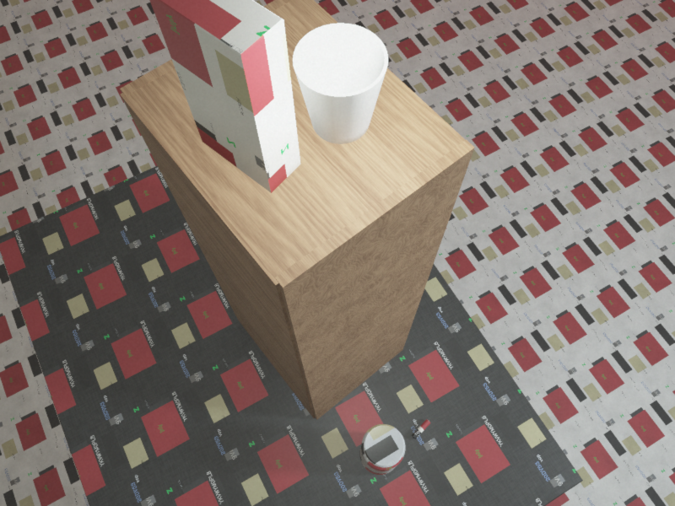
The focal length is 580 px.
Question: How far off is pixel [72, 131] from whoever took this picture? Answer in inches.
Answer: roughly 100.8 inches

Question: distance camera the box at [235, 82]
Answer in inches.
Answer: roughly 16.0 inches

Question: How far into the scene is the jar at [381, 449], counting from the camera? Answer in inches.
Answer: roughly 38.6 inches

Question: Need the farther of pixel [416, 438] and pixel [236, 190] from the camera.
Answer: pixel [416, 438]

Question: how far is the box at [235, 82] from pixel [277, 5] in real life
Answer in inches.
Answer: roughly 10.4 inches

Question: Depth of the cup at [340, 72] from the viewer? Answer in inches.
Answer: roughly 21.4 inches

